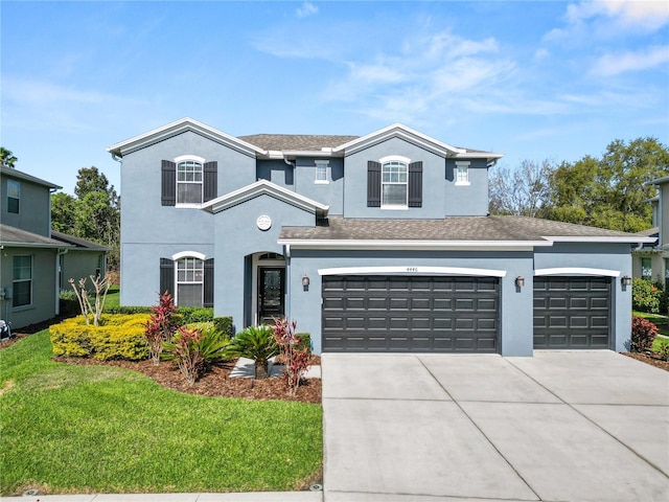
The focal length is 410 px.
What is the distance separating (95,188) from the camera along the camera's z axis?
141 feet

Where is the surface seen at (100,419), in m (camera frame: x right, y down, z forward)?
(-3.93, 2.84, 6.96)

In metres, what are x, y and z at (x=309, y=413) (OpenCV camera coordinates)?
(-0.44, 2.94, 7.48)

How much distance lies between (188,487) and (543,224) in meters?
13.9

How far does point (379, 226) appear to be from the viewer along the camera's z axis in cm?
1377

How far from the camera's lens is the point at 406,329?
12156 mm

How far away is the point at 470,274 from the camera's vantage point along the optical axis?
39.9 feet

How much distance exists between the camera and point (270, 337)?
960 centimetres

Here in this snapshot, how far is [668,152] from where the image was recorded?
105ft

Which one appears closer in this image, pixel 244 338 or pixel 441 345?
pixel 244 338

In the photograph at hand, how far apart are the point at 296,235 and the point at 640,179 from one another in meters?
32.1

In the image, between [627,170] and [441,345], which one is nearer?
[441,345]

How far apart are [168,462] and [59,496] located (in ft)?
4.14

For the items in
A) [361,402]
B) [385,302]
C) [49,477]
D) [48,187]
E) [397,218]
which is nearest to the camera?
[49,477]

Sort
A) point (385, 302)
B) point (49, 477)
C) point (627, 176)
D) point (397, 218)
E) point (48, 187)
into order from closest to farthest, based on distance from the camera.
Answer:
point (49, 477), point (385, 302), point (397, 218), point (48, 187), point (627, 176)

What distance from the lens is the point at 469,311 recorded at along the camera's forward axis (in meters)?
12.2

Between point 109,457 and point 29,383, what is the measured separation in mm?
4319

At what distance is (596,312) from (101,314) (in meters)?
15.7

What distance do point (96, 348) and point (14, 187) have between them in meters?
10.5

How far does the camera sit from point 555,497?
205 inches

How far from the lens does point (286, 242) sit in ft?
38.0

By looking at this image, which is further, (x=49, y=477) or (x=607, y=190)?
(x=607, y=190)

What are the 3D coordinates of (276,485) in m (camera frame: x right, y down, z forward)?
(-0.74, 3.00, 5.29)
